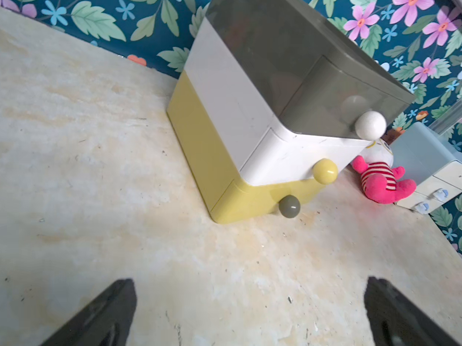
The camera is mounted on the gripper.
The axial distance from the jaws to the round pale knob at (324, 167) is 0.193 metres.
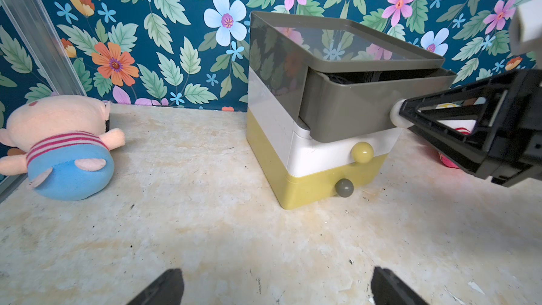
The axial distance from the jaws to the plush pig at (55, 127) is 0.206 metres.
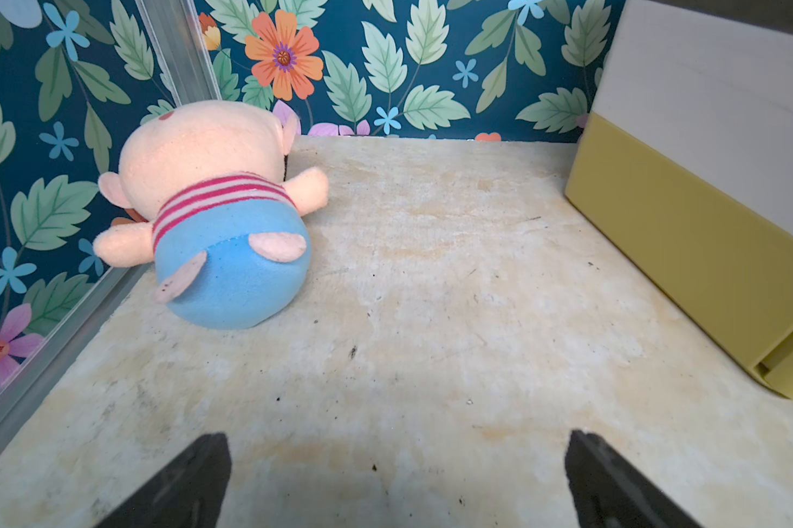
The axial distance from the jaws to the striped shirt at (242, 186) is 0.147 metres.
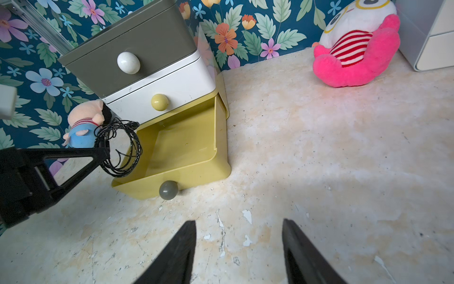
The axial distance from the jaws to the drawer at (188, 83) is 0.232 metres.
